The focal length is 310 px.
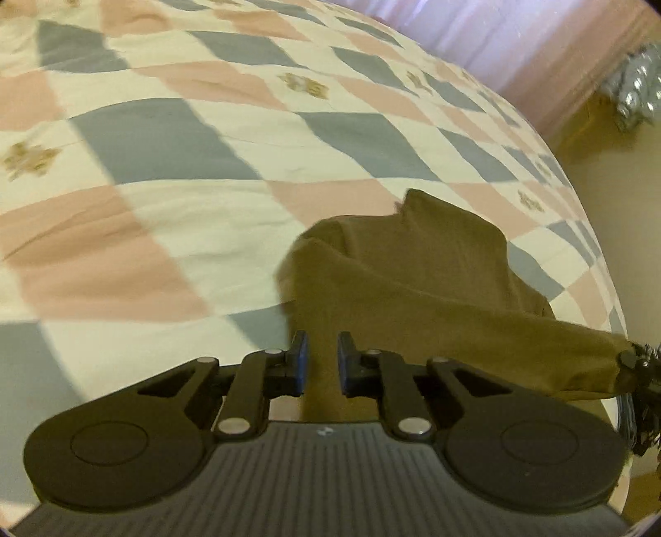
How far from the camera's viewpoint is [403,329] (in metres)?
0.221

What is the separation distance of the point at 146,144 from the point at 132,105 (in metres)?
0.069

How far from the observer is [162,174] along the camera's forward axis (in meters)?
0.225

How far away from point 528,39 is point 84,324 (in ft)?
6.463

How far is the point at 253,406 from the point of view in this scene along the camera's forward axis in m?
0.068

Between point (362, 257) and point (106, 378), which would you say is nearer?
point (106, 378)

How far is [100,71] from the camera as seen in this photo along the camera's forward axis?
9.93 inches

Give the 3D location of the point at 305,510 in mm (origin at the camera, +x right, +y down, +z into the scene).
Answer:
(-3, 40, 38)

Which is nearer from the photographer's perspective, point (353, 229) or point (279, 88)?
point (353, 229)

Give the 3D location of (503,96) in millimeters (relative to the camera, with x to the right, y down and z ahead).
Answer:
(1029, -987, 1381)

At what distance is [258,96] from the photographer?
1.081 feet

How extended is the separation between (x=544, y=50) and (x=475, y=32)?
1.442 ft

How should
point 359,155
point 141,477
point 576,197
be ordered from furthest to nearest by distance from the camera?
point 576,197
point 359,155
point 141,477

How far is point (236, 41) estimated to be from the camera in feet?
1.227

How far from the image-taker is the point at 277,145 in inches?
11.93

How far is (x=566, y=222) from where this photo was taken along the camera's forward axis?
52.1 centimetres

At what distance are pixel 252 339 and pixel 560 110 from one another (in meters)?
2.082

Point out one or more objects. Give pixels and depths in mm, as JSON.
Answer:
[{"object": "patchwork quilt", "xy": [165, 165], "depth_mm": 229}]
